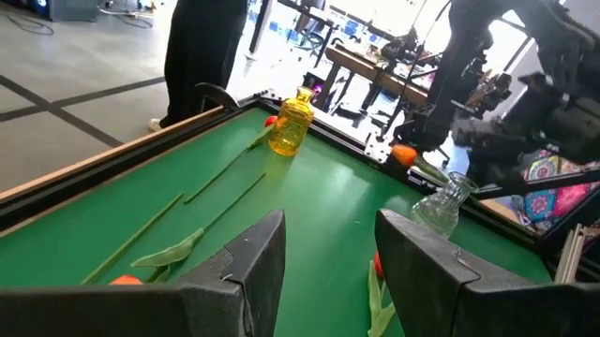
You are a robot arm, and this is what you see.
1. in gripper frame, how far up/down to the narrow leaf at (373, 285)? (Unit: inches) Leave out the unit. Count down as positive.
8.5
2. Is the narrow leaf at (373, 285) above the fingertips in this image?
no
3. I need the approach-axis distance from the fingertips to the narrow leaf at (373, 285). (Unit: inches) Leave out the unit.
8.7
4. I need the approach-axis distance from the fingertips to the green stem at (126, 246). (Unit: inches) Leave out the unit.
6.7
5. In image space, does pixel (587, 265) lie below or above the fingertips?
below
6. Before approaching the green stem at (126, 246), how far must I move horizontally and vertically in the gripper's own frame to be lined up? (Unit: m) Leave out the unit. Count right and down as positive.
-0.194, 0.124
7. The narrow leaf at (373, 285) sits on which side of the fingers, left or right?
right
